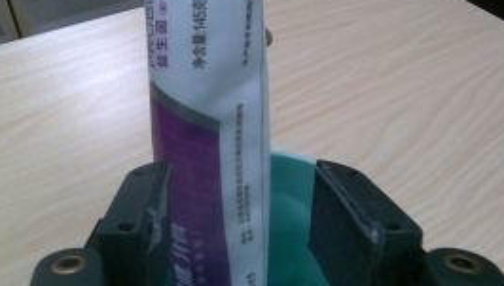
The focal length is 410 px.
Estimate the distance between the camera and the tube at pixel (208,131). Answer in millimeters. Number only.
112
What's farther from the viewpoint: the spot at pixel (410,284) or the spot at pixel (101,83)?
spot at pixel (101,83)
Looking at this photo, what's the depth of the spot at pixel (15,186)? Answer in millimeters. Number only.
231
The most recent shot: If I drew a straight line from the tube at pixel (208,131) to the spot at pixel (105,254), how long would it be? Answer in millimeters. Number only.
50
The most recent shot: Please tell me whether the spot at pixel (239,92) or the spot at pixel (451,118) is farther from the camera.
spot at pixel (451,118)
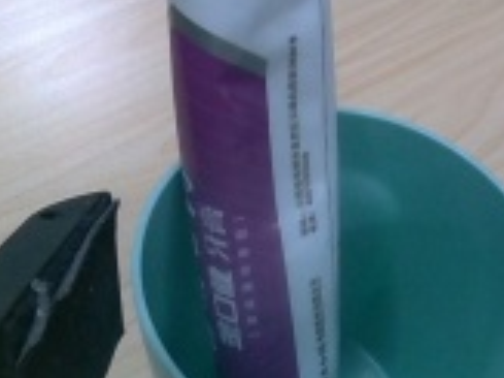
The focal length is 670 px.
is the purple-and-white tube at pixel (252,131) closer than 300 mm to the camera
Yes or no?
yes
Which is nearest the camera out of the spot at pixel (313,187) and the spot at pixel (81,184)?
spot at pixel (313,187)
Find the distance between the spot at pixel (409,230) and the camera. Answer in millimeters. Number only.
180
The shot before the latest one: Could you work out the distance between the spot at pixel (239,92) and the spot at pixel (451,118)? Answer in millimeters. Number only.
265
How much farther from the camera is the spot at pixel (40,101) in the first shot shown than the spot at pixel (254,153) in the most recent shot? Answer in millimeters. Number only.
146
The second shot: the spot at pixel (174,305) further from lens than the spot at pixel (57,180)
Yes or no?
no
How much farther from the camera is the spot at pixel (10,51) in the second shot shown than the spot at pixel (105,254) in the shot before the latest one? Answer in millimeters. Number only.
248
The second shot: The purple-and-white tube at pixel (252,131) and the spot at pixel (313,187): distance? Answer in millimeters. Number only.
22
